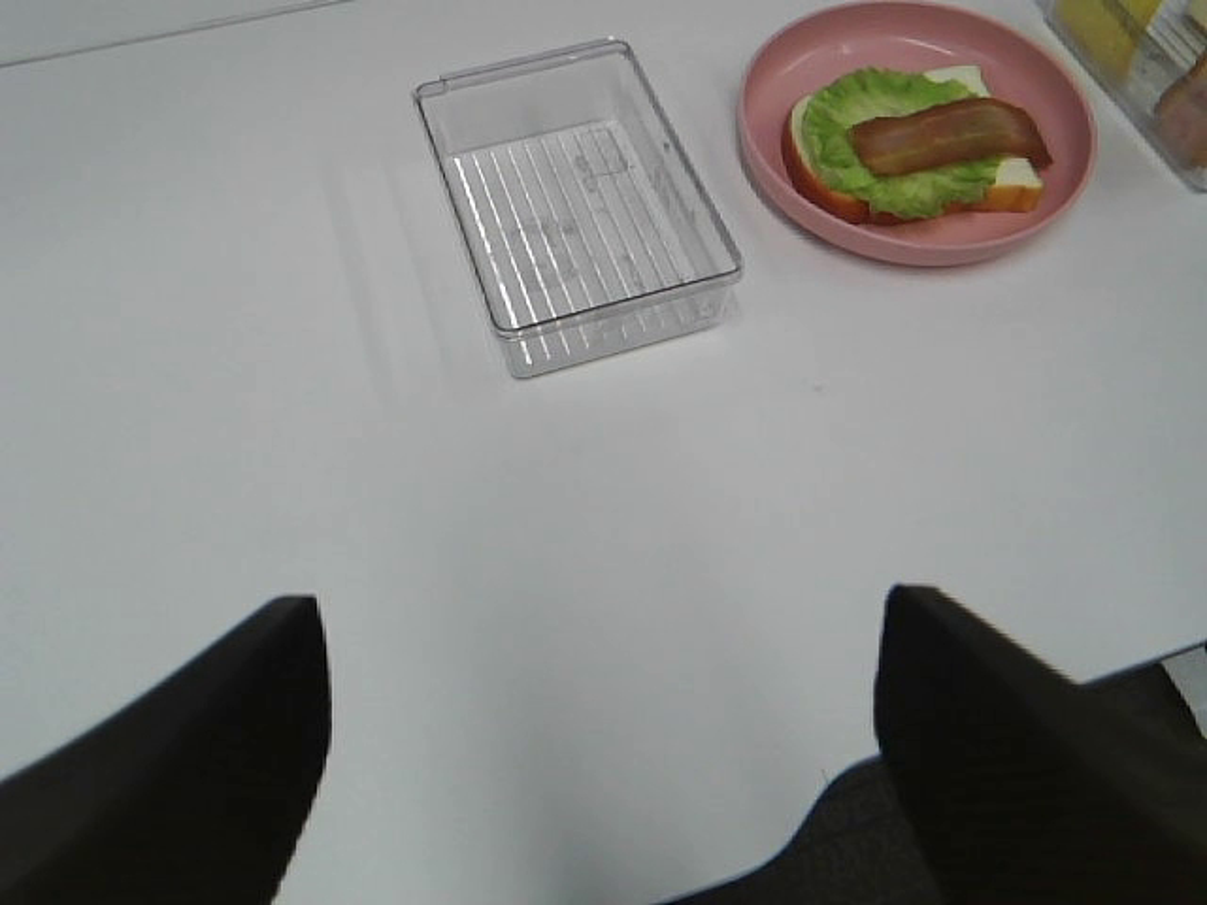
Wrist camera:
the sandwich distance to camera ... 0.536 m.
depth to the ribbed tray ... 0.556 m.
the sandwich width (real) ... 0.150 m.
